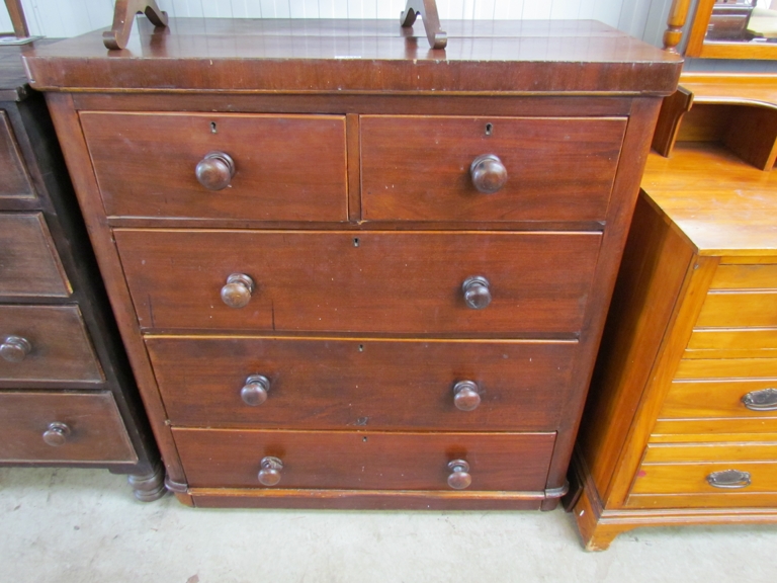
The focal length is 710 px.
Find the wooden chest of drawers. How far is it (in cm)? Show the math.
Position in the image: (360, 248)
Edge pixels: (87, 213), (613, 273)
Span in pixels = √((613 - 87)² + (273 - 213)²) = 529 px
Real span ≈ 108.8 cm
Depth = focal length · real span / span in pixels = 710 · 108.8 / 529 = 146.0 cm
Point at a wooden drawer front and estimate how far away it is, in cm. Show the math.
Position in the image: (361, 278)
Edge pixels: (126, 274), (588, 282)
Span in pixels = √((588 - 126)² + (282 - 274)²) = 462 px
Real span ≈ 97.2 cm
Depth = focal length · real span / span in pixels = 710 · 97.2 / 462 = 149.4 cm
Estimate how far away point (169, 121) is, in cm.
131.3
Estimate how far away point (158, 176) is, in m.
1.367
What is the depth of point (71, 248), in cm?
151.8
